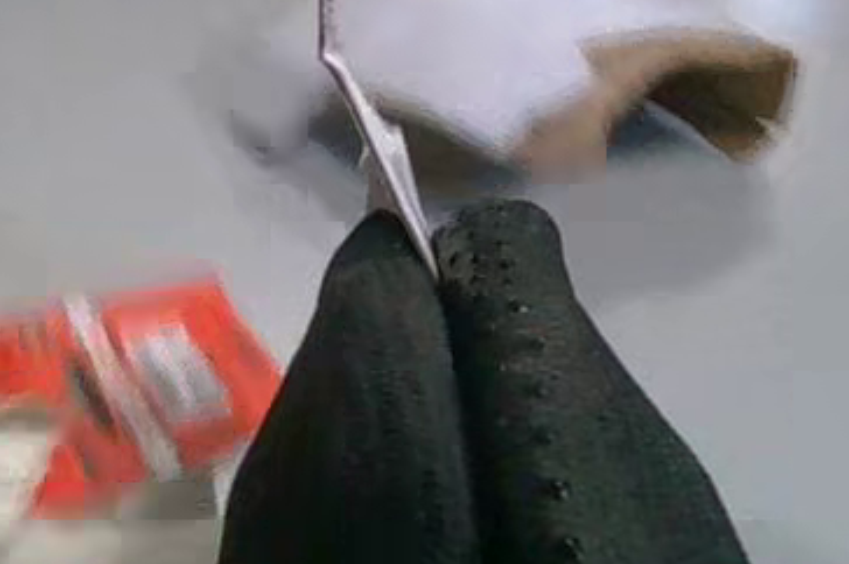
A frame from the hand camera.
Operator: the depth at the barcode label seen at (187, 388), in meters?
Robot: 0.249 m
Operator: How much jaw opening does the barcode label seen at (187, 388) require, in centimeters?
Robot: 1.8 cm
